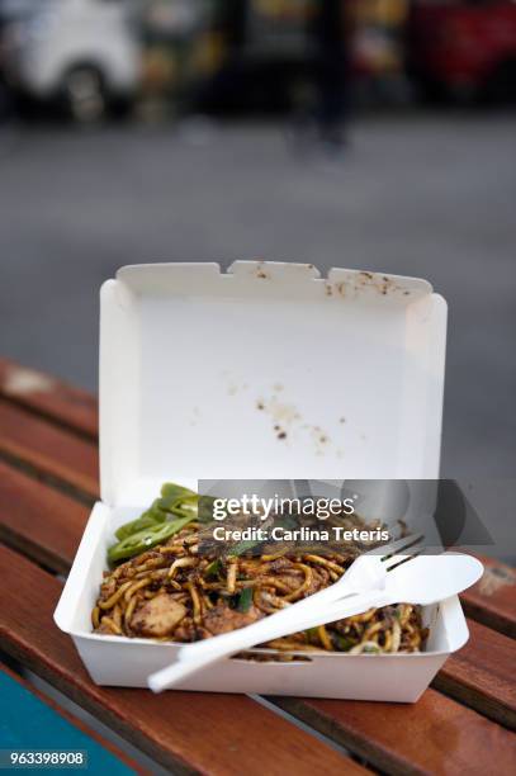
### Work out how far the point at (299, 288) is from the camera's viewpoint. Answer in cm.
71.9cm

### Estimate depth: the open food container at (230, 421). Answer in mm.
745mm

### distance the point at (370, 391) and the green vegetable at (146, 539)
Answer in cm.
13.2cm

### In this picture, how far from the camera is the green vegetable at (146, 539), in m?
0.681m

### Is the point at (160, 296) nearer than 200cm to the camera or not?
yes

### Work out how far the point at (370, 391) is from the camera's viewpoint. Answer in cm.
72.6cm

